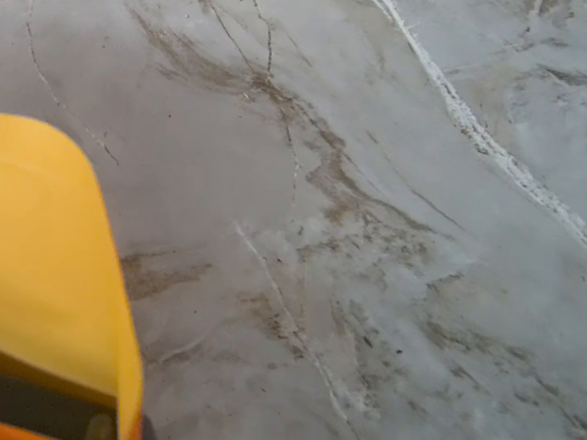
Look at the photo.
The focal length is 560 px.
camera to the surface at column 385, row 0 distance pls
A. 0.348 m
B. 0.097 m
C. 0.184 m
A. 0.348 m
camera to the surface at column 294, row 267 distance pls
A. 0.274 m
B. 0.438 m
A. 0.274 m
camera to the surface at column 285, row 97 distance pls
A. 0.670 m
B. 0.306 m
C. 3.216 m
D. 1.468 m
B. 0.306 m
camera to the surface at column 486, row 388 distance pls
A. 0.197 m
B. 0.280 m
B. 0.280 m
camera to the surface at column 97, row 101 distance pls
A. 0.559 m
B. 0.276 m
B. 0.276 m
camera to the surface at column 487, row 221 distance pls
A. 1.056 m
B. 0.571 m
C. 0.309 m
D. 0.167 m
C. 0.309 m
